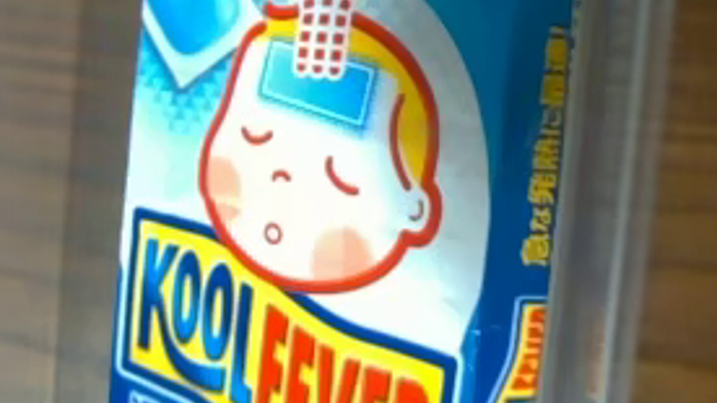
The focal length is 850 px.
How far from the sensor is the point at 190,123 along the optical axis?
0.187 m

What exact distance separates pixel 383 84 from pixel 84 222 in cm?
10.7

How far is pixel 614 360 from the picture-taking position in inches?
9.18

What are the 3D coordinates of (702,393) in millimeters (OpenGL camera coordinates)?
(98, -55, -234)

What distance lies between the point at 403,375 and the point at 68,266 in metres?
0.112

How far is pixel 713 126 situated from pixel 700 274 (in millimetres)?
42

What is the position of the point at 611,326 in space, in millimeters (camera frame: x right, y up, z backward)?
(71, -35, -232)

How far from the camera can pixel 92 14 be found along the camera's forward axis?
0.735 feet

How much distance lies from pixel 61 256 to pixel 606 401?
0.507ft

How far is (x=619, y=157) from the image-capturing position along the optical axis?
0.227 m

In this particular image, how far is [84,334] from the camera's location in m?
0.234

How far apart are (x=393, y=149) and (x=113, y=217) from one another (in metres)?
0.100

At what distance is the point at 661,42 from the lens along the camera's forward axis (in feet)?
0.732

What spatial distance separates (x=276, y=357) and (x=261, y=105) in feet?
0.171

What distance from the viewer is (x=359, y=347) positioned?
16.6 cm

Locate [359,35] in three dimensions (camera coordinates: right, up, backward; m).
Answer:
(0.001, 0.032, -0.163)

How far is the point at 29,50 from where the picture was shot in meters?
0.226

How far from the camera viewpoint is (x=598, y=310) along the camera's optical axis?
232 mm
